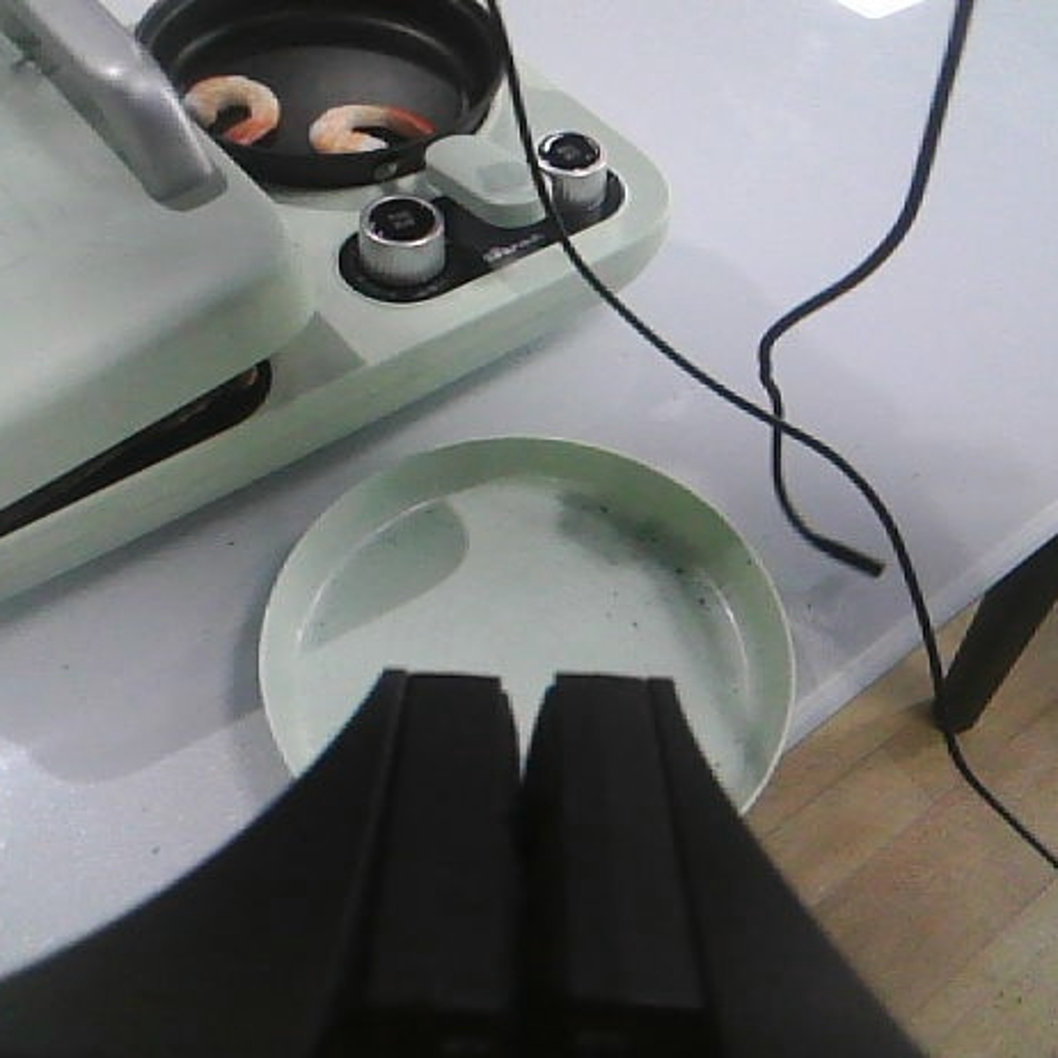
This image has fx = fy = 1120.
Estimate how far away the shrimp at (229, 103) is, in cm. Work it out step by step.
True size ≈ 4.3 cm
Edge pixels: (194, 83), (274, 129)
Size in the image = √((274 − 194)² + (129 − 83)²) = 92 px
Distance from the camera = focal length × true size / size in the image = 1120 × 4.3 / 92 = 52.3 cm
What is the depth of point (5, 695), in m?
0.39
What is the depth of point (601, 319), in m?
0.52
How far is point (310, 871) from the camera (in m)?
0.08
